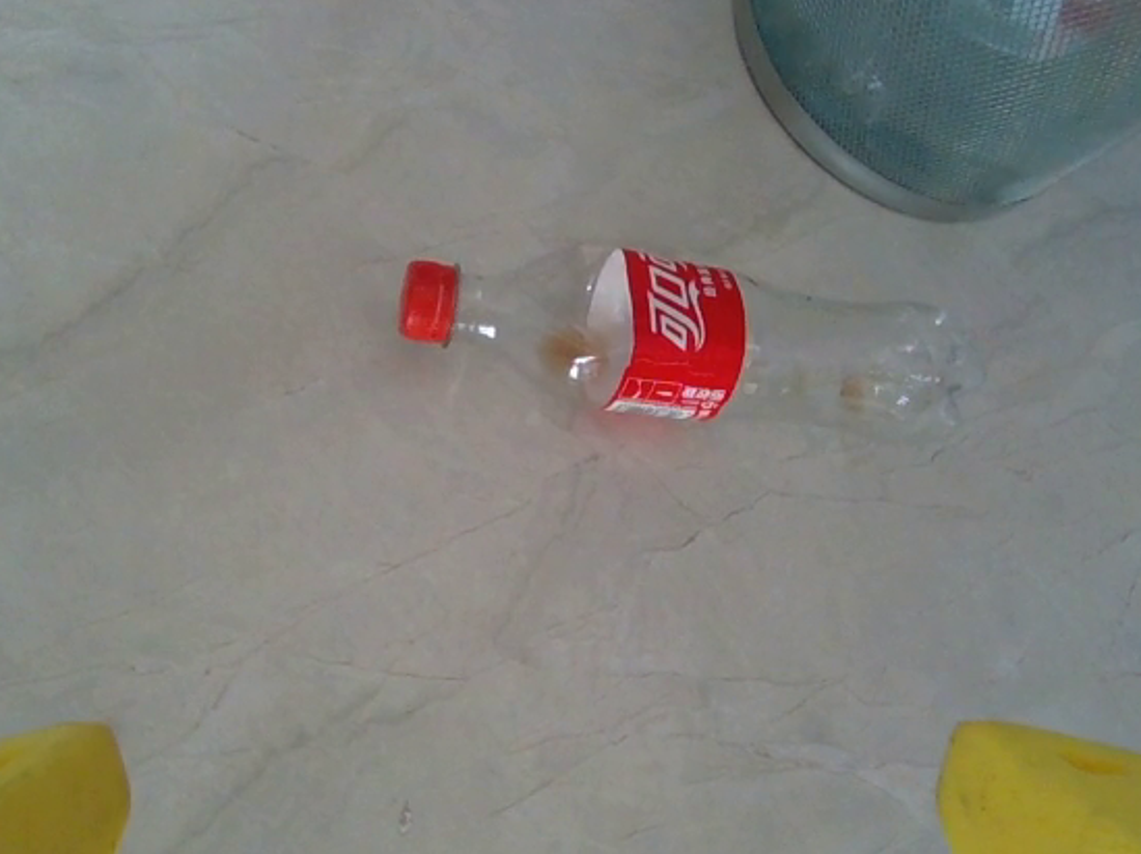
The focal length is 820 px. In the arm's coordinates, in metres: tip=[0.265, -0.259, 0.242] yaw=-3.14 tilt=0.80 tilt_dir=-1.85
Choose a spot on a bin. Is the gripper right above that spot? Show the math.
Bin: at (953, 106)
Spot straight below the gripper: (360, 731)
Error right in the image ≈ 0.230 m
Error up in the image ≈ 0.257 m
Image right, in the arm's axes = (cos(yaw), sin(yaw)) = (cos(-3.14), sin(-3.14)) = (-1.000, -0.002)
Image up, in the arm's axes = (-sin(yaw), cos(yaw)) = (0.002, -1.000)
Move = error right × image right + error up × image up = 0.230 × (-1.000, -0.002) + 0.257 × (0.002, -1.000) = (-0.229, -0.257) m
Goal = tip + move = (0.265, -0.259) + (-0.229, -0.257) = (0.036, -0.516) m
Length of the move = √((-0.229)² + (-0.257)²) = 0.344 m
Lined up (within 0.02 m)? 0.344 ≥ 0.02, so no
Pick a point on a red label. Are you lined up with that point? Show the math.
Red label: at (679, 338)
Spot straight below the gripper: (360, 731)
Error right in the image ≈ 0.102 m
Error up in the image ≈ 0.138 m
Image right, in the arm's axes = (cos(yaw), sin(yaw)) = (cos(-3.14), sin(-3.14)) = (-1.000, -0.002)
Image up, in the arm's axes = (-sin(yaw), cos(yaw)) = (0.002, -1.000)
Move = error right × image right + error up × image up = 0.102 × (-1.000, -0.002) + 0.138 × (0.002, -1.000) = (-0.102, -0.138) m
Goal = tip + move = (0.265, -0.259) + (-0.102, -0.138) = (0.163, -0.397) m
Length of the move = √((-0.102)² + (-0.138)²) = 0.172 m
Lined up (within 0.02 m)? 0.172 ≥ 0.02, so no
